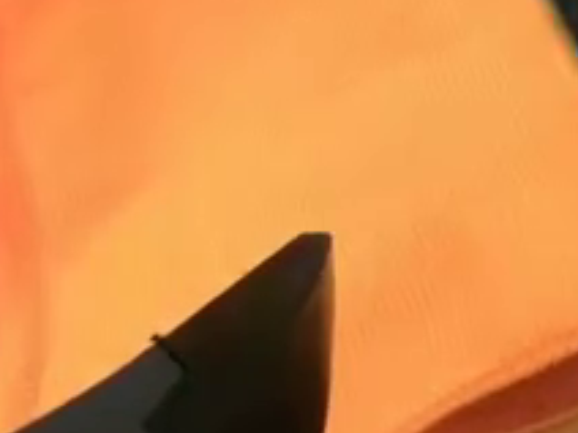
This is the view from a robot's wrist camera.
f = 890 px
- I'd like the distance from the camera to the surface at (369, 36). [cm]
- That's 23 cm.
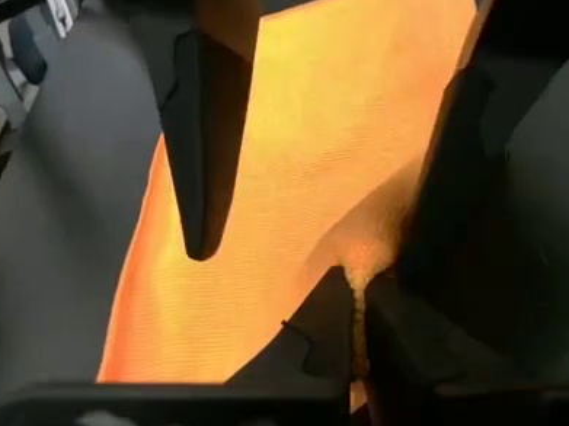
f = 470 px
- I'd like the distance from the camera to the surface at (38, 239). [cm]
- That's 31 cm.
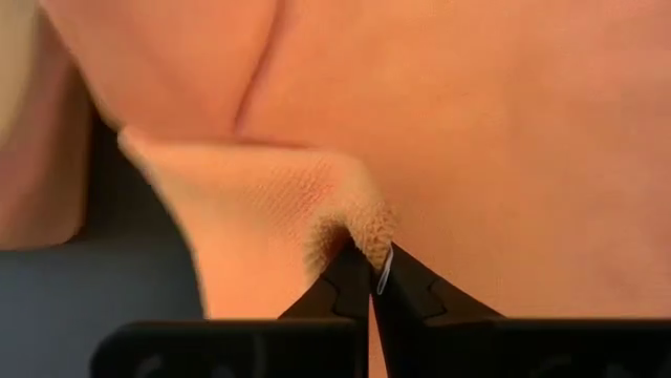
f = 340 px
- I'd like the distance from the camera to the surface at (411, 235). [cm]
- That's 15 cm.
